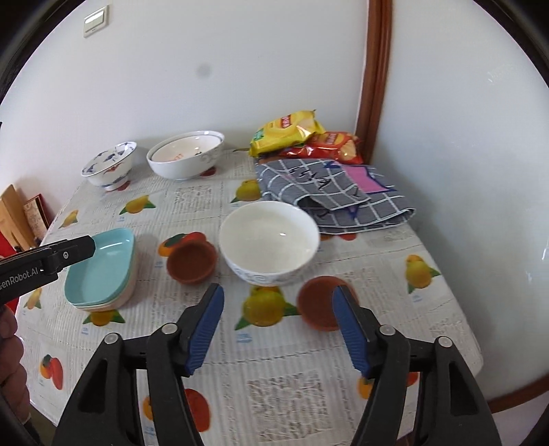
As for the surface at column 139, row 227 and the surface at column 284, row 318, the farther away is the surface at column 139, row 227.
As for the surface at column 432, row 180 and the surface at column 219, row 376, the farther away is the surface at column 432, row 180.
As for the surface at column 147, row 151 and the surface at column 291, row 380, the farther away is the surface at column 147, row 151.
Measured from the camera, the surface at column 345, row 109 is 56.9 cm away.
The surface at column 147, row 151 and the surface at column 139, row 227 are 33.3 cm apart.
